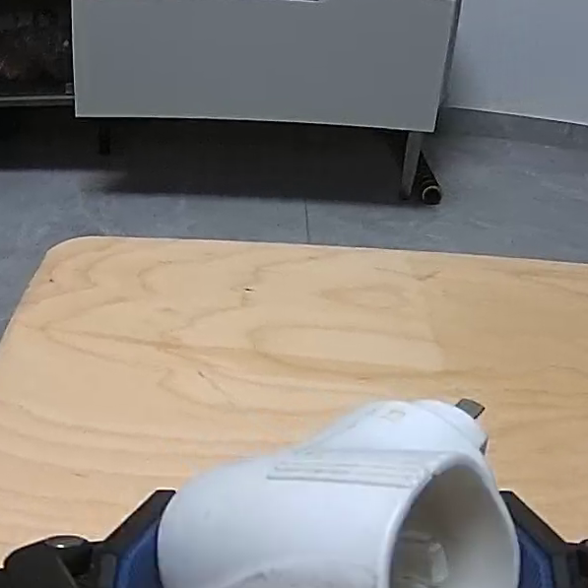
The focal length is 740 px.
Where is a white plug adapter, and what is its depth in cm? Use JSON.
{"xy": [341, 569], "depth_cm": 9.4}
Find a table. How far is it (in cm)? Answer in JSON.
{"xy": [242, 338], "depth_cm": 36.0}
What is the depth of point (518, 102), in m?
1.60
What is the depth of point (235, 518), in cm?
10.6
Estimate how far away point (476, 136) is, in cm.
164.2
